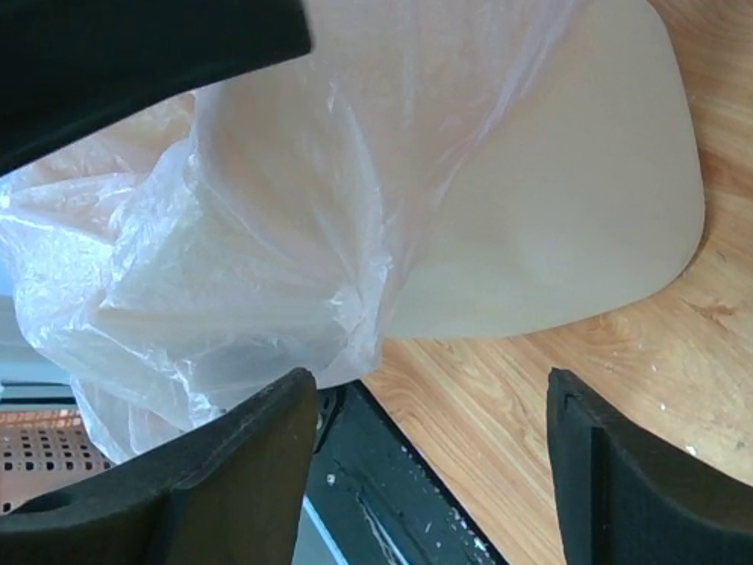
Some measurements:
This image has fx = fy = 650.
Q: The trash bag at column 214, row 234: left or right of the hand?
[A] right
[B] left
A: B
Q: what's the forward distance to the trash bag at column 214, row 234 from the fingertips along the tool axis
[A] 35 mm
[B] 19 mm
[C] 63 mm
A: A
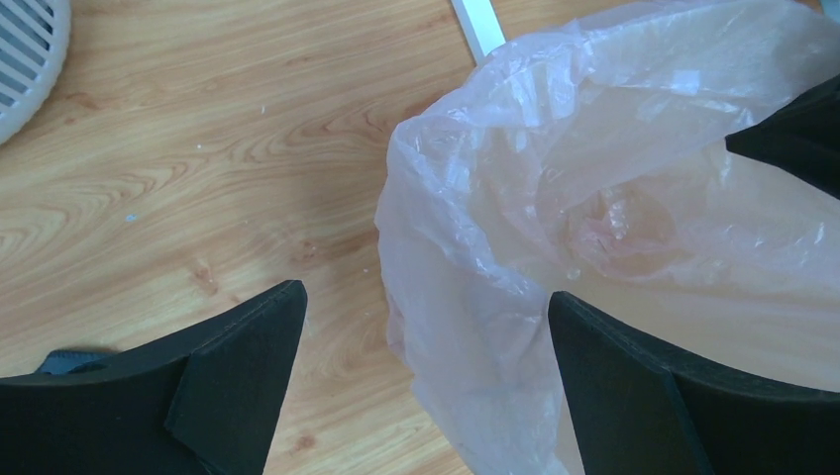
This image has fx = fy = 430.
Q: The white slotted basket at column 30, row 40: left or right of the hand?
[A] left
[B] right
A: A
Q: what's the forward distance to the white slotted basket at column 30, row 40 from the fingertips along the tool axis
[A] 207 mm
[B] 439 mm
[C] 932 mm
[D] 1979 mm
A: A
